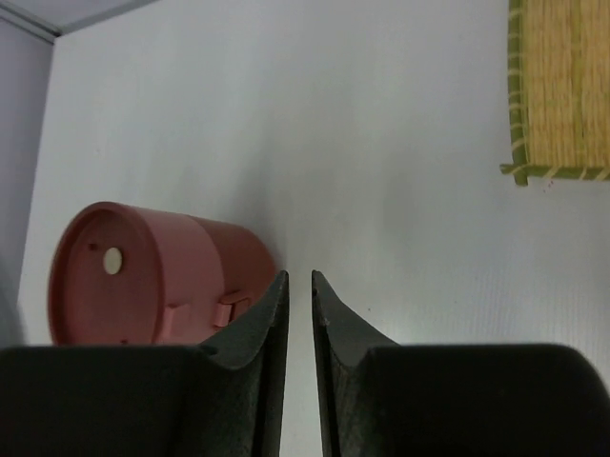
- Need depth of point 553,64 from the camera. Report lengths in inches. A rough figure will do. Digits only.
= 11
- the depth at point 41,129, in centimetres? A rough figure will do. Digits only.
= 75
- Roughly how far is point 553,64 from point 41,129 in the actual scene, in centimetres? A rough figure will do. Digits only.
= 87
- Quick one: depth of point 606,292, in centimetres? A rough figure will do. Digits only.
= 26
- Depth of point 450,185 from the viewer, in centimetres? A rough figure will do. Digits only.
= 32
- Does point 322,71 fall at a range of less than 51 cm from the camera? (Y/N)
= Y
